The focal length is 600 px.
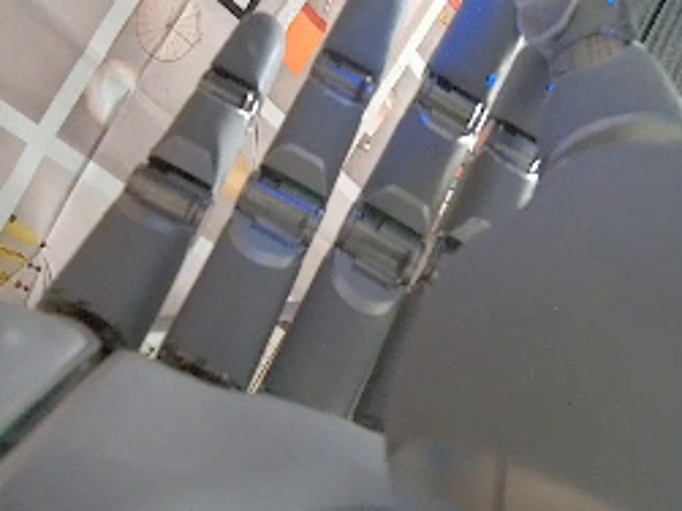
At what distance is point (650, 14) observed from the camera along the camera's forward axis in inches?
64.98

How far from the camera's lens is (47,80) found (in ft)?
1.757

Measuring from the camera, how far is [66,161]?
0.566 meters

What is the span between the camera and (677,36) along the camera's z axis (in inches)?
61.97

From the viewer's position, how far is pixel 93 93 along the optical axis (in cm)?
56.2

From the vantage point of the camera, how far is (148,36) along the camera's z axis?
22.59 inches

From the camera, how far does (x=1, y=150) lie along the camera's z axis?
0.531 meters

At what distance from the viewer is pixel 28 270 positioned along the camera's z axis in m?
0.576

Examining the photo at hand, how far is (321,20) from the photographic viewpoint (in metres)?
0.676
